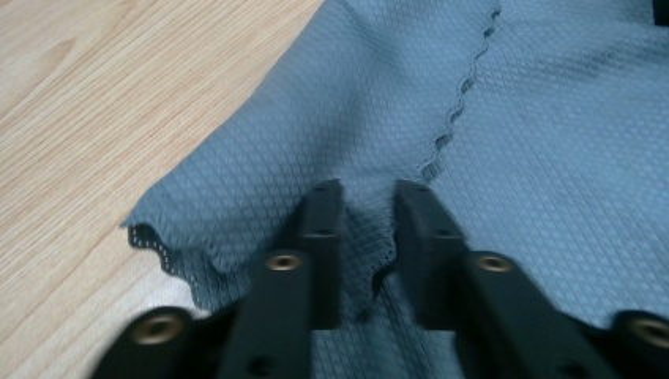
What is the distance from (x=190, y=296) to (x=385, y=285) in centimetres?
5.5

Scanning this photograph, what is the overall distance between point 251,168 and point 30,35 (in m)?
0.163

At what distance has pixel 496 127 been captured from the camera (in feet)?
0.363

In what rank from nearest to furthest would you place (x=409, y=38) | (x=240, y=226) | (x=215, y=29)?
1. (x=240, y=226)
2. (x=409, y=38)
3. (x=215, y=29)

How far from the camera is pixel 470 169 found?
103 millimetres

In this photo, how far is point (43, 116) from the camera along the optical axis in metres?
0.146

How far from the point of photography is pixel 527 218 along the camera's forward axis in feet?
0.316

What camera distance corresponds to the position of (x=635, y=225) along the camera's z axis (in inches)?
3.83

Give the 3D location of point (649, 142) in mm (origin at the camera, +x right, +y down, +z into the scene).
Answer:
(96, -14, 104)

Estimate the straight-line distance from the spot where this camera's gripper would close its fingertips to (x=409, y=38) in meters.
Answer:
0.074

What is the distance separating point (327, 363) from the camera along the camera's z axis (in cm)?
8.6

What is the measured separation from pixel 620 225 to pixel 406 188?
63 mm

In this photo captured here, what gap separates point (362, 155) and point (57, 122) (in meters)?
0.132

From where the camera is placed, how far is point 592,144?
0.103m

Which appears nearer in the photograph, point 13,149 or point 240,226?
point 240,226

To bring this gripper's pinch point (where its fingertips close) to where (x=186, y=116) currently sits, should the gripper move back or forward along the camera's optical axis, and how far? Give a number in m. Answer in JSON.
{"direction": "forward", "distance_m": 0.026}

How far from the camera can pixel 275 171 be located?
91mm

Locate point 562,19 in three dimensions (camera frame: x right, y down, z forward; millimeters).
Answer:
(94, -70, 140)

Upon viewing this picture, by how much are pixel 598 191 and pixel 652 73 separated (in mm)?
57

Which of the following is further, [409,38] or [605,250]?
[409,38]

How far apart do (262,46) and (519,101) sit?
106 mm

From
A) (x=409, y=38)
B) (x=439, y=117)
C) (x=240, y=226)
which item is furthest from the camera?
(x=409, y=38)

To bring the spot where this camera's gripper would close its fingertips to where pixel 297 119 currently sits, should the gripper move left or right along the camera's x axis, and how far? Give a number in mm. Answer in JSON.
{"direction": "left", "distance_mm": 20}

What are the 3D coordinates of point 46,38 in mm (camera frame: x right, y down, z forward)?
(-138, -73, 163)

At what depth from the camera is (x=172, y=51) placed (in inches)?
6.07

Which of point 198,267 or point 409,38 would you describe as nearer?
point 198,267

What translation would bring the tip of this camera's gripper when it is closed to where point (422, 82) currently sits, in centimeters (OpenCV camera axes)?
(2.2, -4.6, 1.1)
